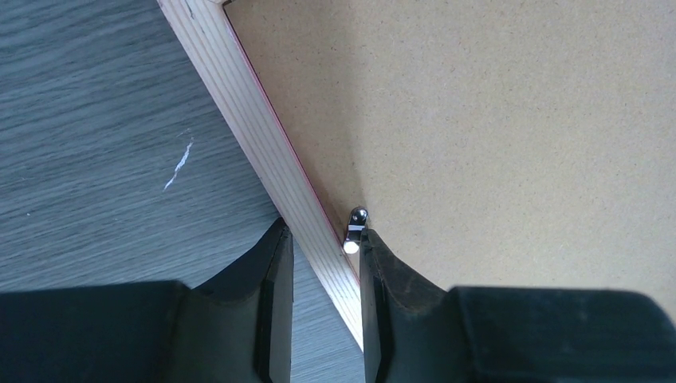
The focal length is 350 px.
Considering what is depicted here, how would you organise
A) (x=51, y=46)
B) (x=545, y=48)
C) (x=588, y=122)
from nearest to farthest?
(x=51, y=46), (x=545, y=48), (x=588, y=122)

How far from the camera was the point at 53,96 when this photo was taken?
113 mm

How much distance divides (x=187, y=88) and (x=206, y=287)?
0.240 feet

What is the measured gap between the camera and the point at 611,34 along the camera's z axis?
13.3 cm

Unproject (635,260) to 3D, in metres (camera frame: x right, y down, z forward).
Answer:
(0.184, 0.042, 0.210)

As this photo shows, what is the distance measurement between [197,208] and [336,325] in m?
0.10

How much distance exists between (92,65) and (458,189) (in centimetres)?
15.0

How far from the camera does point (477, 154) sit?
0.502ft

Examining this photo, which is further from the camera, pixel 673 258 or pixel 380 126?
pixel 673 258

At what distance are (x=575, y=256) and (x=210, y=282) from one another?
8.11 inches

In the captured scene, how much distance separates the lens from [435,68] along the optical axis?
0.13 metres

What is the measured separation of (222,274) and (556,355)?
0.258 ft

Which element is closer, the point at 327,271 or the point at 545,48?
the point at 545,48

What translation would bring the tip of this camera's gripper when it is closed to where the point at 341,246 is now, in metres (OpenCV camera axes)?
(0.005, 0.007, 0.012)

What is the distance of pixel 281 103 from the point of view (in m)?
0.13

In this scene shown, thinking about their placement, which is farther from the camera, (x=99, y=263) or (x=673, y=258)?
(x=673, y=258)

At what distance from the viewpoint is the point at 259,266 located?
96 millimetres

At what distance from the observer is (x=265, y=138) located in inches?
5.04

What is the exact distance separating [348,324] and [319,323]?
0.02 meters

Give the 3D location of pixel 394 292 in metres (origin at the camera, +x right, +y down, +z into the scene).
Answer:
(0.013, 0.022, 0.077)

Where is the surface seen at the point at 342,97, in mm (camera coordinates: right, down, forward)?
(2, -35, 130)

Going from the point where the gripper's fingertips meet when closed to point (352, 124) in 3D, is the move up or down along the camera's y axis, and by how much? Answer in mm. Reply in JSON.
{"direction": "up", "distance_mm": 45}

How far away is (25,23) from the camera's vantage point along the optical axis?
4.01 inches

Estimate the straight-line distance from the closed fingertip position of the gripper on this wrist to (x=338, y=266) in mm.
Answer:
23

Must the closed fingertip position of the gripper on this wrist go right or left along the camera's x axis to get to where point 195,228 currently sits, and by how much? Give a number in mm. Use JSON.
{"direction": "left", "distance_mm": 58}

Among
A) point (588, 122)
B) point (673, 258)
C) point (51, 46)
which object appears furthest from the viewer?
point (673, 258)

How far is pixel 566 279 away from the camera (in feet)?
0.69
